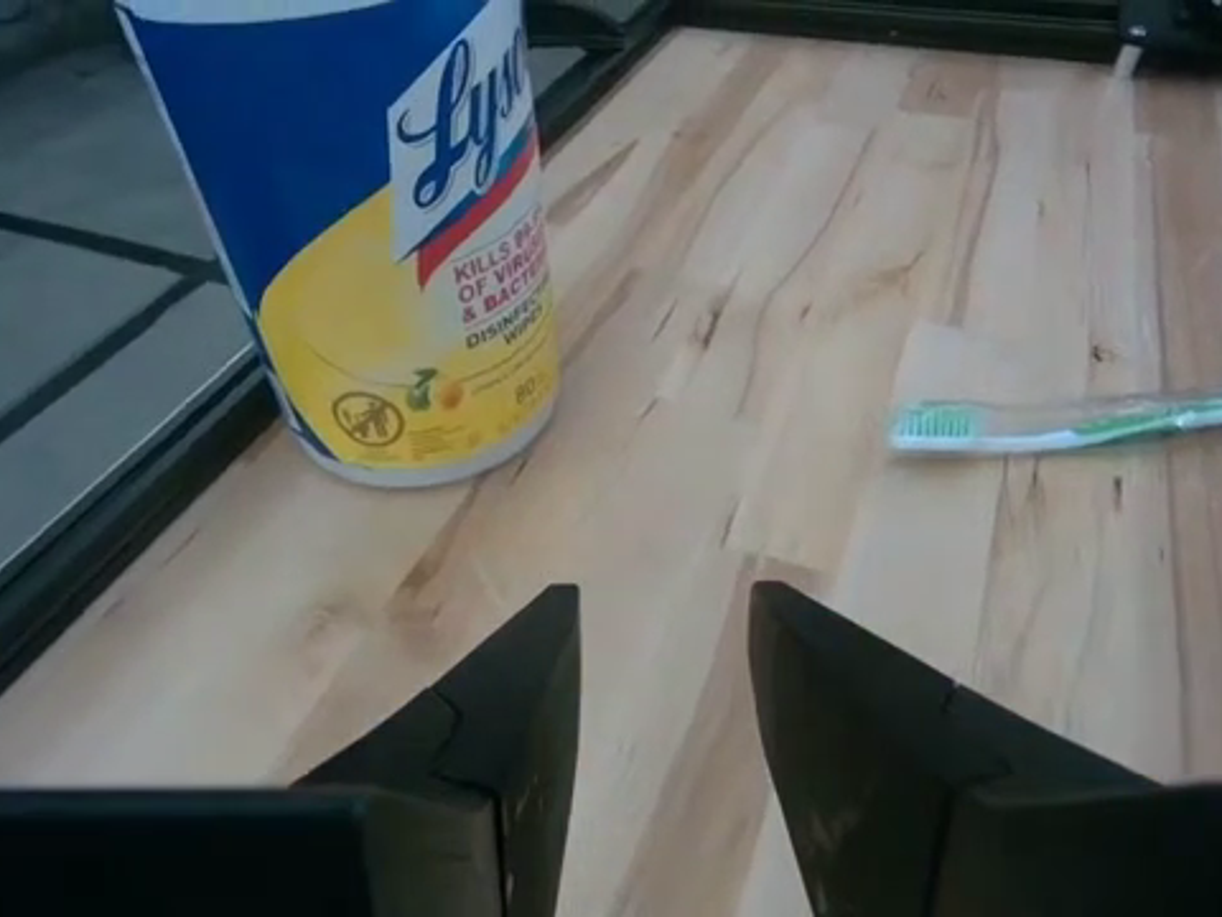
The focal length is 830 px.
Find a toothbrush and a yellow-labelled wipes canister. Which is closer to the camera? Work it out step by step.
Toothbrush: pixel (958, 429), depth ≈ 30.1 cm
Yellow-labelled wipes canister: pixel (347, 103), depth ≈ 20.7 cm
Compare the depths: 20.7 < 30.1
Closer: yellow-labelled wipes canister
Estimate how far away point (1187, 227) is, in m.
0.400
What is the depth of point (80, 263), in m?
2.161
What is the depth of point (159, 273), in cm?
209.3
